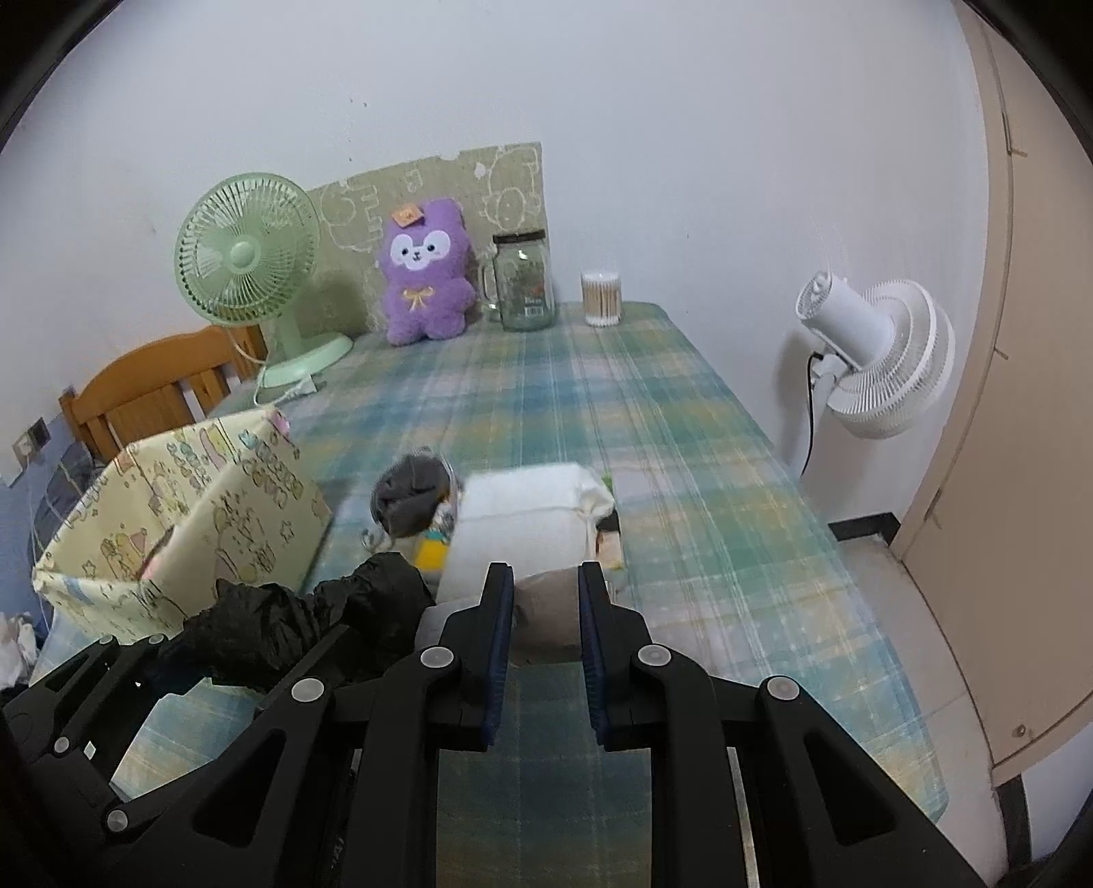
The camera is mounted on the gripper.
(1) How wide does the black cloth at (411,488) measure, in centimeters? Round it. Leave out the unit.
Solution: 4
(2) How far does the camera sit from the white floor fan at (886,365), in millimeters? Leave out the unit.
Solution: 467
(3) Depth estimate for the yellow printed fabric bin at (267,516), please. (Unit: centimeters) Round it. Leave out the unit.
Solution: 21
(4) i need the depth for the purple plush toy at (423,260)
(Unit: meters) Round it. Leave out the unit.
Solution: 0.53
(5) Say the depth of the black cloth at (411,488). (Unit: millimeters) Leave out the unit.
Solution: 248
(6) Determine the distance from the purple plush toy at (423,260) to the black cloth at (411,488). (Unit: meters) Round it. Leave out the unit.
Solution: 0.43
